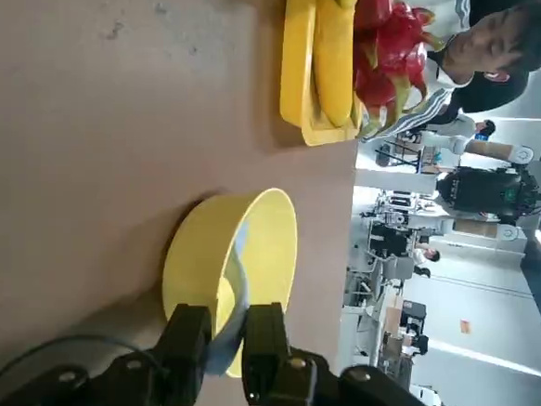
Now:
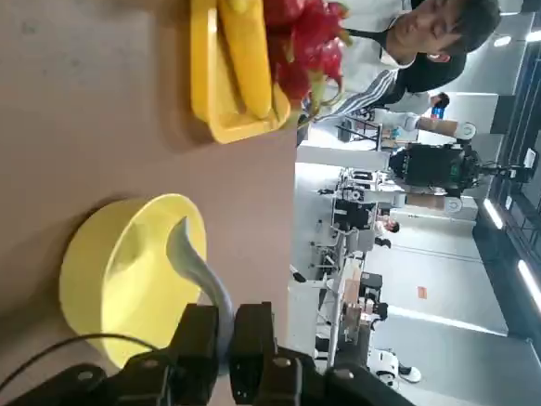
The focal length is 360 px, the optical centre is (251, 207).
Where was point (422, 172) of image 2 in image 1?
[473, 197]
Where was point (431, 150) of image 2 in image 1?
[485, 174]
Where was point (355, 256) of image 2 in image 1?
[393, 284]
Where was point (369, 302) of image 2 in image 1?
[410, 333]
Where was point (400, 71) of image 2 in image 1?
[455, 90]
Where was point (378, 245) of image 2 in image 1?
[416, 274]
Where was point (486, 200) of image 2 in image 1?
[537, 231]
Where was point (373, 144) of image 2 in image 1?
[413, 169]
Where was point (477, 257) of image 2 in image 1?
[526, 292]
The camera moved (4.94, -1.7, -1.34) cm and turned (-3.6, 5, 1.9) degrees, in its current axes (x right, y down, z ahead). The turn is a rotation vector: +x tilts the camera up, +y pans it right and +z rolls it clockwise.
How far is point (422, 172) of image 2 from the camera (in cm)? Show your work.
In image 1: (473, 197)
Lens distortion: small
Corrected for the turn = (473, 197) rotated by (3.6, -5, -1.9) degrees = (432, 169)
Disparity in x = 432 - 422 = 10 px
Pixels from centre = 432 - 251 = 181 px
Depth = (focal length · move right - pixels from centre · move ahead) / disparity = (360 · 4.94 - 181 · (-1.34)) / 10 = (1778.4 - (-242.54)) / 10 = 2020.94 / 10 = 202.1 cm
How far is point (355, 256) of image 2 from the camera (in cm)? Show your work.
In image 1: (393, 284)
Lens distortion: small
Corrected for the turn = (393, 284) rotated by (3.6, -5, -1.9) degrees = (358, 255)
Disparity in x = 358 - 355 = 3 px, too small to triangulate
Estimated depth ≈ 578.3 cm
